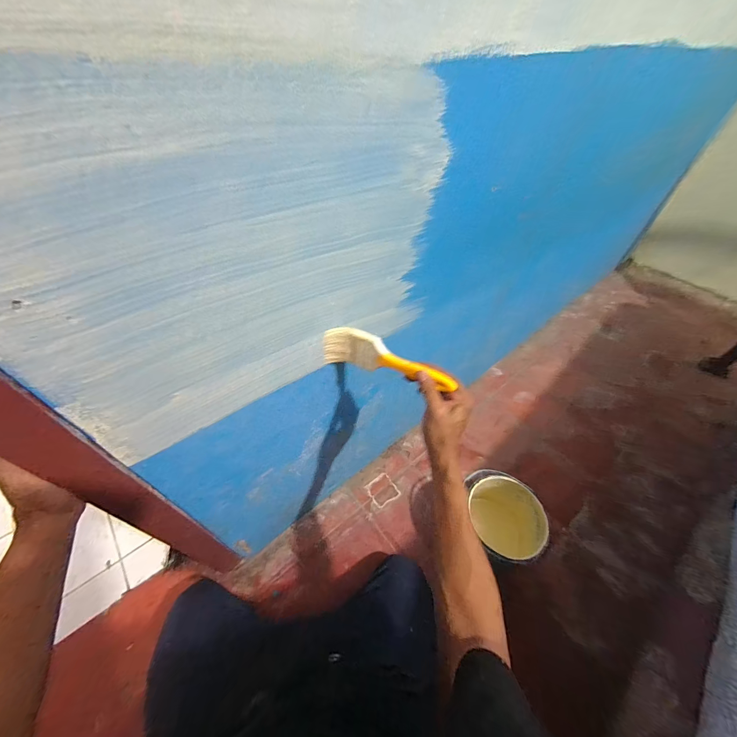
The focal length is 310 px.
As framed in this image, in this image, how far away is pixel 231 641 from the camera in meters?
0.557

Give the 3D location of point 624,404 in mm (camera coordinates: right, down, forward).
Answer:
(902, 128, 1090)

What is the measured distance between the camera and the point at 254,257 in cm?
31.8

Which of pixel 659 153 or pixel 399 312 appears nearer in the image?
pixel 399 312

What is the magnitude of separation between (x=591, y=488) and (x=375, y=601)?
745 mm

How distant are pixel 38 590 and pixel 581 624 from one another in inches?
40.12

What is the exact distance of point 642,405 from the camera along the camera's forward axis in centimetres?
112.7

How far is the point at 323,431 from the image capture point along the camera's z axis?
633 mm

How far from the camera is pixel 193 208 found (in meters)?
0.258

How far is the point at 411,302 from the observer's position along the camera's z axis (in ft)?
1.861

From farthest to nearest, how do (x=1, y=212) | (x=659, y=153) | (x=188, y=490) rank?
(x=659, y=153)
(x=188, y=490)
(x=1, y=212)

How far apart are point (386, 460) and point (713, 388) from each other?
1.271m

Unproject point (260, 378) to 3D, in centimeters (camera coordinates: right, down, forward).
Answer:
(-14.9, 1.5, 42.9)

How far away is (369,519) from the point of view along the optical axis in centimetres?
84.0

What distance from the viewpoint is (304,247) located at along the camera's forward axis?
1.145 feet

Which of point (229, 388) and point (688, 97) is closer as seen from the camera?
point (229, 388)

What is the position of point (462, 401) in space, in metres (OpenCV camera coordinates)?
(0.130, 0.046, 0.430)

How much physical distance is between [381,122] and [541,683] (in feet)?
3.569

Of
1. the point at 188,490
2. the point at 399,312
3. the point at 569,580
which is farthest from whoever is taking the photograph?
the point at 569,580

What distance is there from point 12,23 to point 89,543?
1.028 m

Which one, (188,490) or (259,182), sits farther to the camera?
(188,490)

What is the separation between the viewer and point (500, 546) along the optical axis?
0.819 m

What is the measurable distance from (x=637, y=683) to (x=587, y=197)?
1.008 meters
